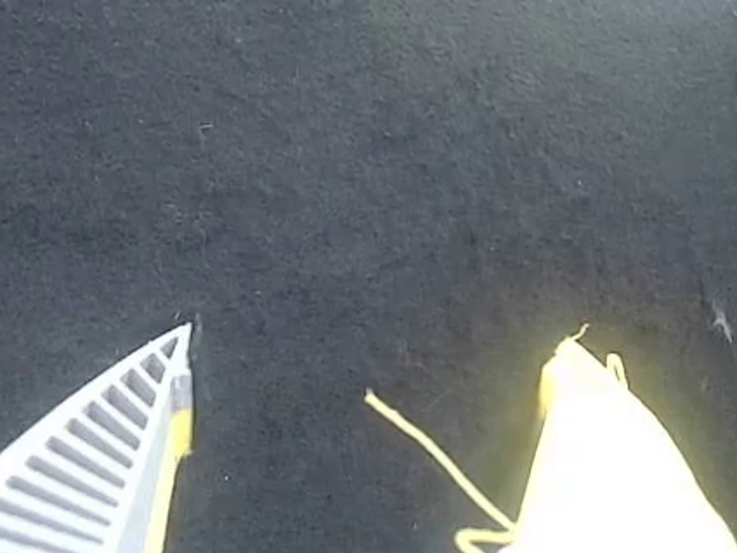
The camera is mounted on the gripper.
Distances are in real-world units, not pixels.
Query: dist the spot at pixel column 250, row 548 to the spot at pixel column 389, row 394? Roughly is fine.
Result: Approximately 0.06 m
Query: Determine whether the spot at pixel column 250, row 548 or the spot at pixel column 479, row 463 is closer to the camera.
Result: The spot at pixel column 250, row 548
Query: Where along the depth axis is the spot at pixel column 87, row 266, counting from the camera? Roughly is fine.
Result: Approximately 0.21 m
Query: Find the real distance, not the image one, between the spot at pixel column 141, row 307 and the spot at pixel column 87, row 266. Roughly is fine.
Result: Approximately 0.02 m
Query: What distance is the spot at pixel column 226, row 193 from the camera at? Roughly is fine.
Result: Approximately 0.24 m
